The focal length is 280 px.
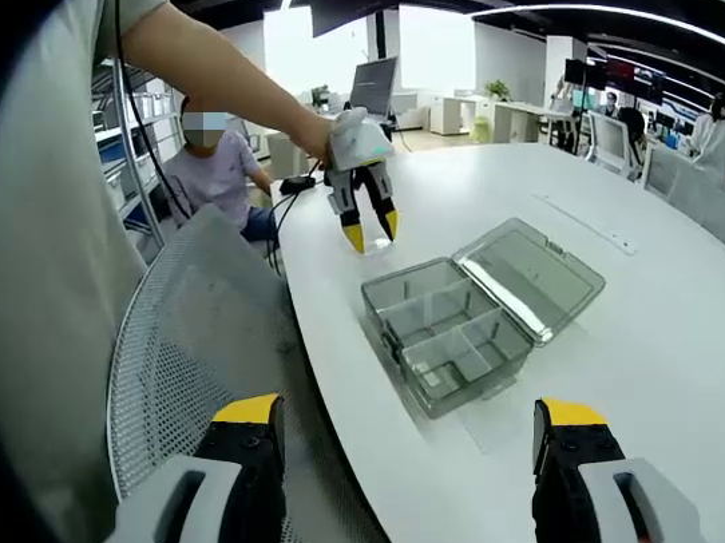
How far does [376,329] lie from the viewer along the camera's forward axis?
12.18 inches

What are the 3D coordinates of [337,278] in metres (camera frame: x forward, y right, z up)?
(0.409, -0.036, -0.011)

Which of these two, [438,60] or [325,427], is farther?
[438,60]

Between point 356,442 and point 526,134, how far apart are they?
14.143 feet

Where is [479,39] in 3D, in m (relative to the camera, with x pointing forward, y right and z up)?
(3.268, 1.803, 3.995)

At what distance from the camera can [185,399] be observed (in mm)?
164

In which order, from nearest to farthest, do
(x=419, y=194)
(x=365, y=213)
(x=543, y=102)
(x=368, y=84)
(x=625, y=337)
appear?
(x=625, y=337), (x=365, y=213), (x=419, y=194), (x=368, y=84), (x=543, y=102)

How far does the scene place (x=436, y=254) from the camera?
0.427 meters

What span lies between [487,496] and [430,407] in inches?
3.87

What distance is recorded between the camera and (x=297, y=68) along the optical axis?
122.88 inches

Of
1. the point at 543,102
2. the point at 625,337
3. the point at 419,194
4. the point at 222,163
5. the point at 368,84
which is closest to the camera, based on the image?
the point at 625,337

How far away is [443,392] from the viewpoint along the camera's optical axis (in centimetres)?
24.8

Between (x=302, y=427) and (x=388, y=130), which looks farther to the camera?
(x=388, y=130)

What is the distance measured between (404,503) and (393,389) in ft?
0.379

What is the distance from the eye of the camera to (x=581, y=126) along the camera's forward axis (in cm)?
259.5

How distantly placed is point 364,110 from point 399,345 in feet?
0.894

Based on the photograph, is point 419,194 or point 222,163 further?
point 222,163

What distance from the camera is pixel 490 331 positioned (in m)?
0.272

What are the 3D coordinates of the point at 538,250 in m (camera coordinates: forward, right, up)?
(0.302, 0.217, 0.027)

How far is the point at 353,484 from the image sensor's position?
7.80 inches

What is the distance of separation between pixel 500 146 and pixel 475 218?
72.0 cm

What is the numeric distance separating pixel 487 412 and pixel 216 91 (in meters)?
0.467

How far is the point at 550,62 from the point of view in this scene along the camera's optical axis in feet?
11.021
